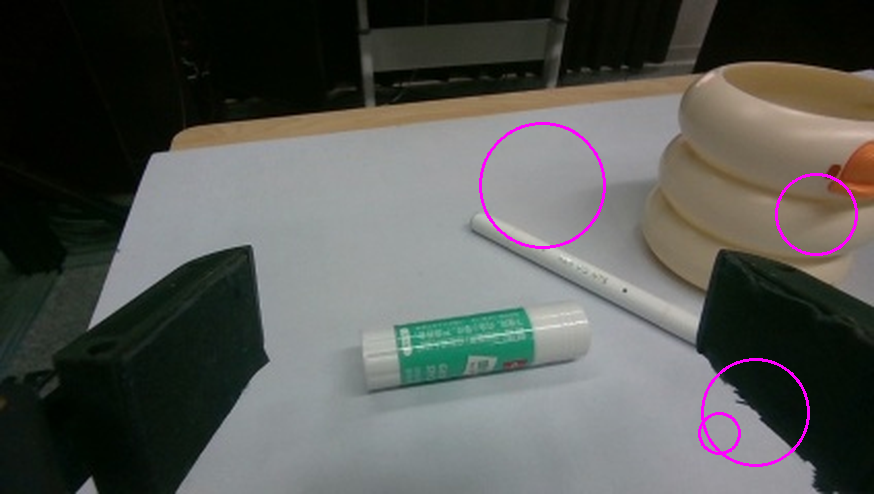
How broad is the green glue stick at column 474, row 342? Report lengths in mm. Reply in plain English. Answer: The green glue stick at column 474, row 342: about 27 millimetres.
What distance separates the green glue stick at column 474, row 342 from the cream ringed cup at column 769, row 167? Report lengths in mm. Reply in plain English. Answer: They're about 145 millimetres apart.
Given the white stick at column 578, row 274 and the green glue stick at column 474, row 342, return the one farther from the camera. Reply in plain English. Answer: That would be the white stick.
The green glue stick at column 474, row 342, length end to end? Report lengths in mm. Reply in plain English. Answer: Looks like 97 millimetres.
